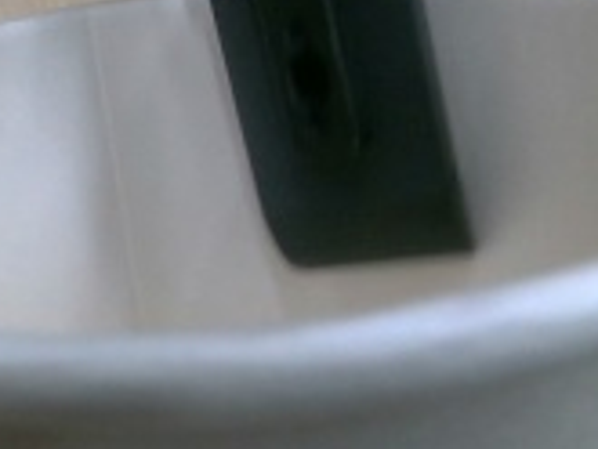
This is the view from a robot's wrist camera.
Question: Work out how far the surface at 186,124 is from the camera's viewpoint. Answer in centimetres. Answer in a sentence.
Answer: The camera sees the surface at 186,124 at a depth of 12.3 cm.

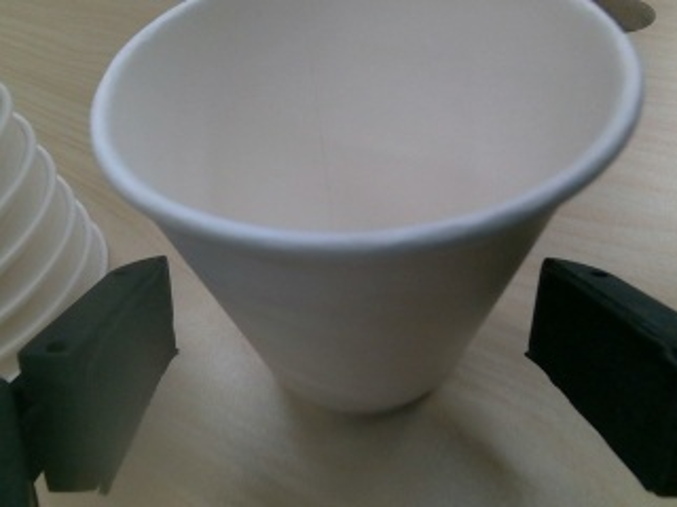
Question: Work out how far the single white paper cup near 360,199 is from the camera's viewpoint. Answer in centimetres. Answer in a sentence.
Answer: The camera sees the single white paper cup near 360,199 at a depth of 14.2 cm.

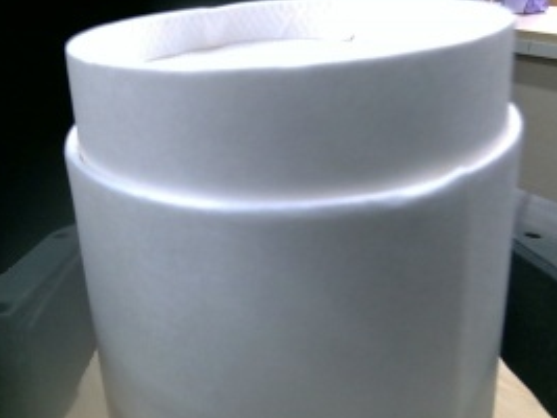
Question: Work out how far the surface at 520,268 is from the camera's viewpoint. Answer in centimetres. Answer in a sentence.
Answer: The camera sees the surface at 520,268 at a depth of 8.4 cm.

